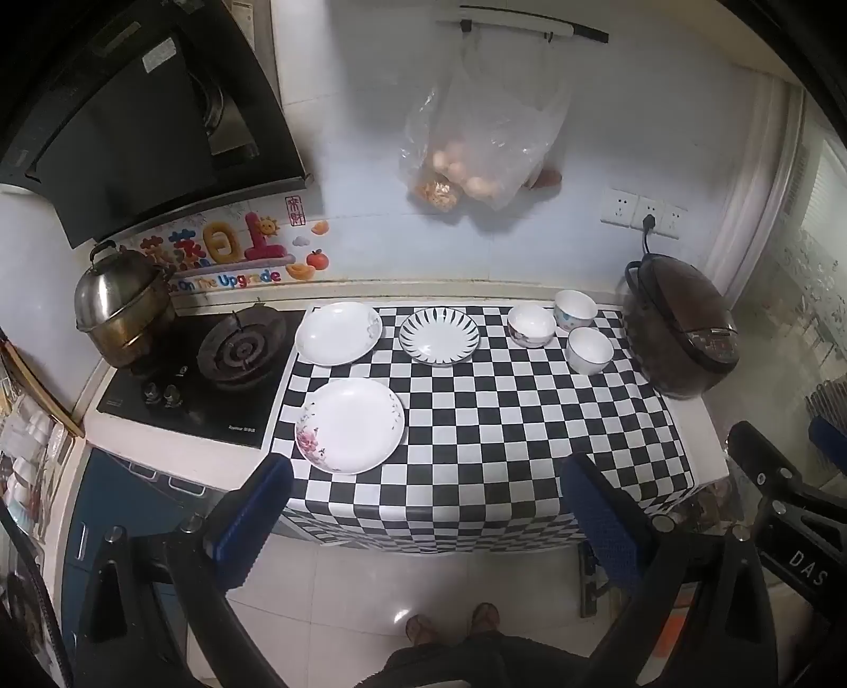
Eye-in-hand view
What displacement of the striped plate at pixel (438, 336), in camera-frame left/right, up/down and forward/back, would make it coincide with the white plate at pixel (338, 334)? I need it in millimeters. left: 245; up: 9; forward: 12
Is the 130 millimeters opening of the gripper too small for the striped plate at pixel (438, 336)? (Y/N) Y
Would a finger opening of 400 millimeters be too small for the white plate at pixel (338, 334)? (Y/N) N
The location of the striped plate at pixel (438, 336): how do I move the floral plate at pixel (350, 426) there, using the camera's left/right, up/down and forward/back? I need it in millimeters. right: 176; up: 183; forward: 156
